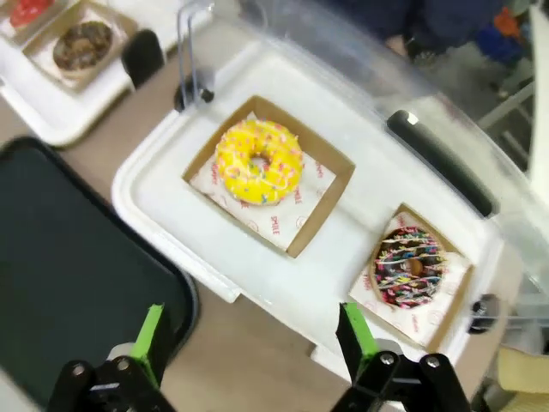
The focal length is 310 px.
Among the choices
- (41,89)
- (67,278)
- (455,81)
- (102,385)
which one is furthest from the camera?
(455,81)

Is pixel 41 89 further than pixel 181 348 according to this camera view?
Yes

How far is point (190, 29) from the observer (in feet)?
0.716

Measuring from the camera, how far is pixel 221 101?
1.165 ft

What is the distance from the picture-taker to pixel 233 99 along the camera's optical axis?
1.181 ft

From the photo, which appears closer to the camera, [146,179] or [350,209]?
[146,179]

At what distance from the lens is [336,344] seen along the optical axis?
314 mm

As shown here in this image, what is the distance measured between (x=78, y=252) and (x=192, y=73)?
0.752 ft

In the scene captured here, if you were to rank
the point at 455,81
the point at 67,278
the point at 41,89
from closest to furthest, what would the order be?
the point at 67,278 → the point at 41,89 → the point at 455,81

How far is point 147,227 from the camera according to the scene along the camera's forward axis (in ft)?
0.970

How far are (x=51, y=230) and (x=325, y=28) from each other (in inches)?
13.93

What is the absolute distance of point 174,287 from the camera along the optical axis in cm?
30.8

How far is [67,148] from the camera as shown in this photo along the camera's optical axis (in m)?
0.317

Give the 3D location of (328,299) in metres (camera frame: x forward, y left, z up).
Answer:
(0.325, -0.058, -0.095)

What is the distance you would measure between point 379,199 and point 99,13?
48.5 cm

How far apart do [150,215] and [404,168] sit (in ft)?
1.027

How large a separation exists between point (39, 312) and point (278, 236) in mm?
296

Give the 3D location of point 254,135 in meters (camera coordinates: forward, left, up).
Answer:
(0.314, 0.021, 0.079)

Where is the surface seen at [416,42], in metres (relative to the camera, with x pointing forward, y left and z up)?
(0.407, -0.225, 0.269)

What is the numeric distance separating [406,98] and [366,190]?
0.491 feet

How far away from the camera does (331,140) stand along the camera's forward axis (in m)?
0.368

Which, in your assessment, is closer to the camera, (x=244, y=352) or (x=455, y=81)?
(x=244, y=352)

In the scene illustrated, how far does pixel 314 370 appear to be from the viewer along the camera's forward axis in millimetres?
311
